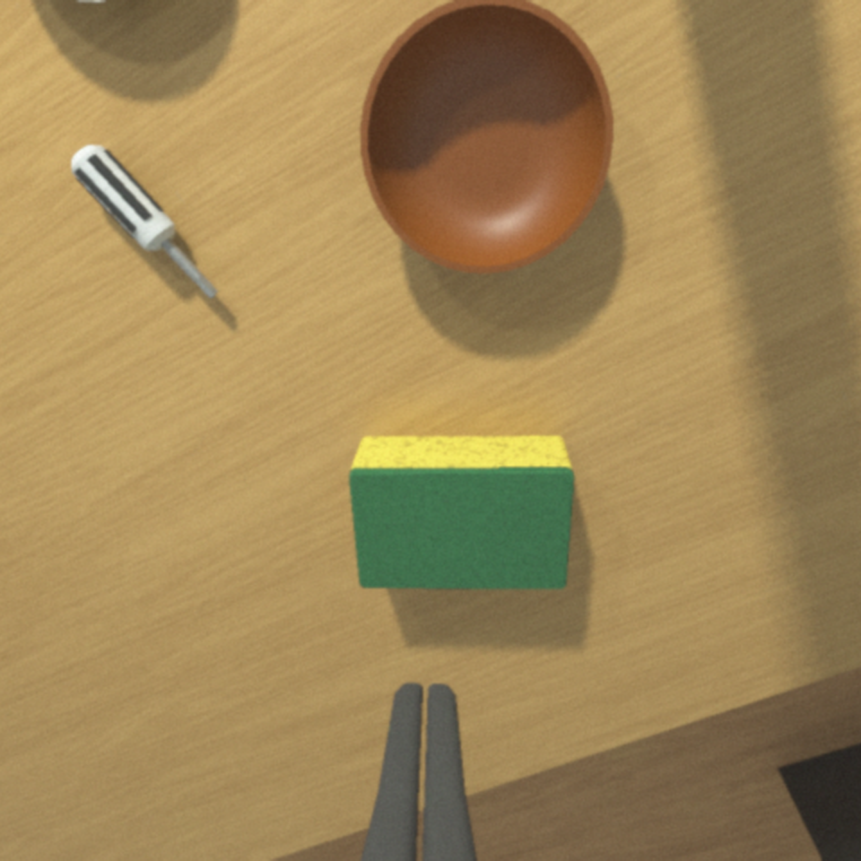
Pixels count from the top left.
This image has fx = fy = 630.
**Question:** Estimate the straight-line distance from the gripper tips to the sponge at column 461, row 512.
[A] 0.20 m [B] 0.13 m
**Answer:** A

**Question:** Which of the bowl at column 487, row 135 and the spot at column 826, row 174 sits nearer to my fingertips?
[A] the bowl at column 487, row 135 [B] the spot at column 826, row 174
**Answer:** A

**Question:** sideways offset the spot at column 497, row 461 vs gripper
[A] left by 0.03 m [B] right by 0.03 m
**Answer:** B

